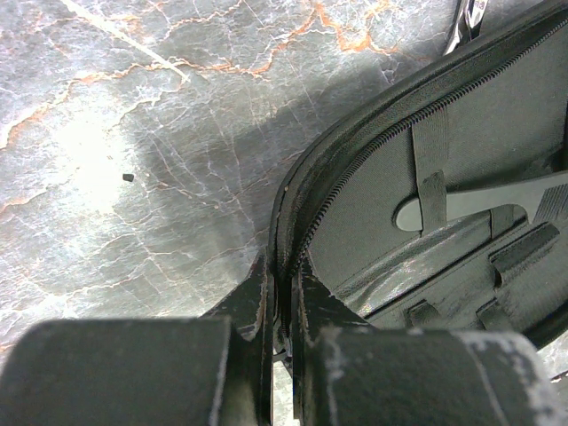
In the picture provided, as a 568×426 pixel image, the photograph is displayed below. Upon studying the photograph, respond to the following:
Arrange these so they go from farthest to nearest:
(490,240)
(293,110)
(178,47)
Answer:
(490,240), (293,110), (178,47)

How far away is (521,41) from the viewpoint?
15.4 cm

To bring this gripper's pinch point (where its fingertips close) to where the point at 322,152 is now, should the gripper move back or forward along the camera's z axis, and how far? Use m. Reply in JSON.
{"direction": "back", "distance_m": 0.021}

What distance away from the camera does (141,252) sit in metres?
0.15

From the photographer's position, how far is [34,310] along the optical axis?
148 millimetres

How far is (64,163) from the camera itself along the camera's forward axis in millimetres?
134

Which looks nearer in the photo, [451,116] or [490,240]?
[451,116]

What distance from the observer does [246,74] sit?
0.14 meters

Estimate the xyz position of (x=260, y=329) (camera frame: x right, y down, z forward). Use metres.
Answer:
(-0.006, 0.025, 0.074)

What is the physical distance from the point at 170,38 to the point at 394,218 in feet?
0.43

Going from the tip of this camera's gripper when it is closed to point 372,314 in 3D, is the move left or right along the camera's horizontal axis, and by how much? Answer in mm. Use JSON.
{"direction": "right", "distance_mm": 50}

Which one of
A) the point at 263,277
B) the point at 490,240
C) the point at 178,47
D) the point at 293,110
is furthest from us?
the point at 490,240

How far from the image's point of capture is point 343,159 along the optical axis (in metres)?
0.13

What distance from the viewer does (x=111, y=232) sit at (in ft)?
0.48

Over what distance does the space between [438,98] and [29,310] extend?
0.641 feet

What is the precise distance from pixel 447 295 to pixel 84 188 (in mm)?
206

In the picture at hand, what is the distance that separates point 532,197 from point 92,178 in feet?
0.77

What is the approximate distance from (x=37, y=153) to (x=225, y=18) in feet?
0.29

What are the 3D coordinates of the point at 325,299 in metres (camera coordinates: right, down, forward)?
(0.010, 0.023, 0.093)

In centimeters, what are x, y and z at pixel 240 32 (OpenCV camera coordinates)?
(-1.9, -7.3, 13.9)

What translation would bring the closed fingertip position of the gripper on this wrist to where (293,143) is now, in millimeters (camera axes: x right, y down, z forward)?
(4, -52, 12)

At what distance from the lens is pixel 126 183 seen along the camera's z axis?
0.14 metres

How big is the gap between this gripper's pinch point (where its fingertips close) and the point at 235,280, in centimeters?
3.9

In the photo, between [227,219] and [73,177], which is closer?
[73,177]

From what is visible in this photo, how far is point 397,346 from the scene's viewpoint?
1.31 inches

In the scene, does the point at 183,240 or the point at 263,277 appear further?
the point at 183,240
